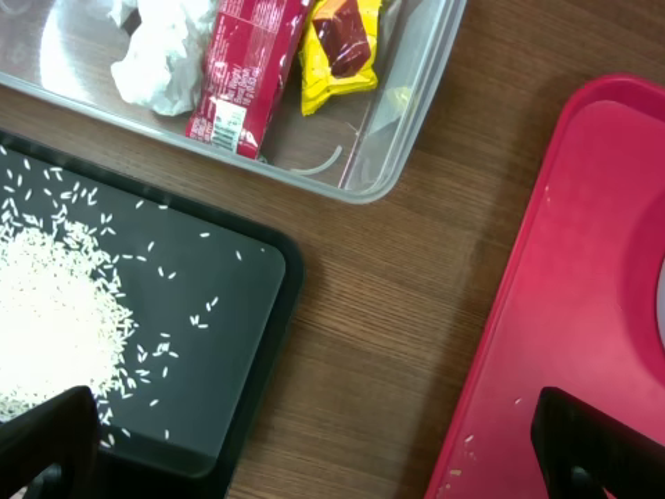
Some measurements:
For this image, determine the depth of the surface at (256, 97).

0.259 meters

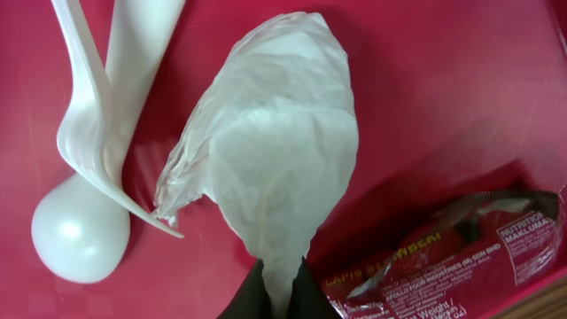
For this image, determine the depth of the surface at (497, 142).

0.117 meters

